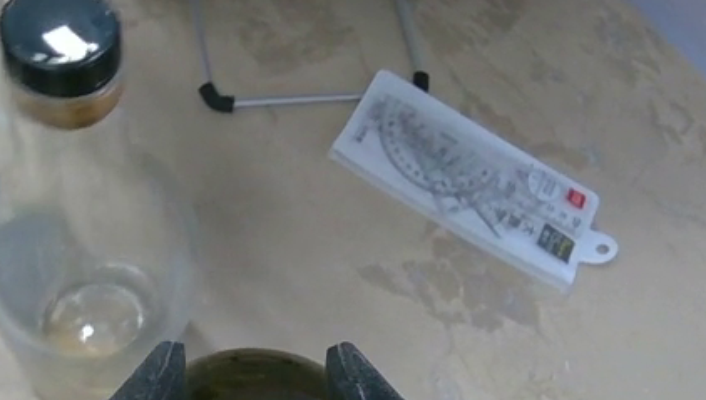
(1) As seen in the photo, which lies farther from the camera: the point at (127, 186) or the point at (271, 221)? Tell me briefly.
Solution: It's the point at (271, 221).
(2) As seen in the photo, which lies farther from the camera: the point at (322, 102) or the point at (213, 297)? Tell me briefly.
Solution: It's the point at (322, 102).
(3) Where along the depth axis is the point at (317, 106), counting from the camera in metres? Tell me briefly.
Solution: About 0.493 m from the camera.
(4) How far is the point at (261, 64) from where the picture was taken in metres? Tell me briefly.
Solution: It's roughly 0.497 m from the lens.
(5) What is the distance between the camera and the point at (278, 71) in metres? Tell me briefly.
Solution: I'd estimate 0.499 m.
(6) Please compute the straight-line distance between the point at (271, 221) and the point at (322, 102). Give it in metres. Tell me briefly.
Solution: Roughly 0.097 m.
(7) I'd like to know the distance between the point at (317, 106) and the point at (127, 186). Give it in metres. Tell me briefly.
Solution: They're about 0.259 m apart.
